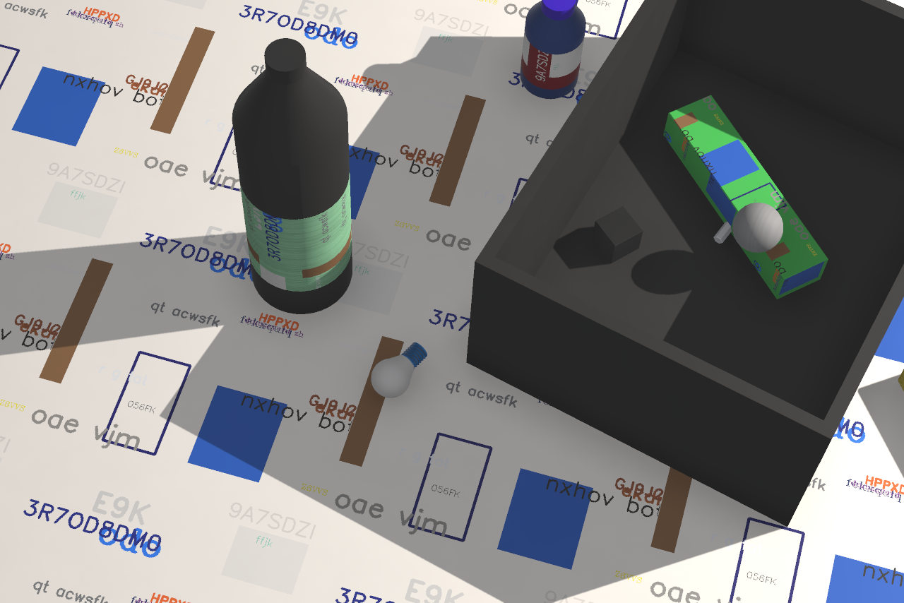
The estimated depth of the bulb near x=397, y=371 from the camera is 1.52 meters.
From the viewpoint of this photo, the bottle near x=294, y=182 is 1.39 meters away.
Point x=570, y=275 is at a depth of 1.60 meters.
